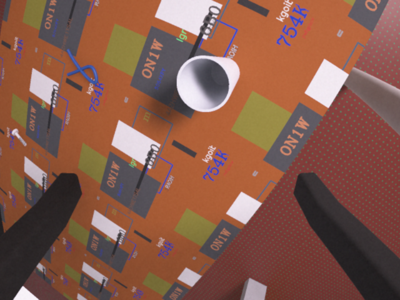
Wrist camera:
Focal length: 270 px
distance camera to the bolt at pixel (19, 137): 60.7 centimeters
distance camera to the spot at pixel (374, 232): 129.9 centimeters
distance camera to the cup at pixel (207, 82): 38.7 centimeters
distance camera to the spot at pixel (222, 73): 40.0 centimeters
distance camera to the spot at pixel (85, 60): 46.8 centimeters
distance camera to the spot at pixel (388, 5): 87.4 centimeters
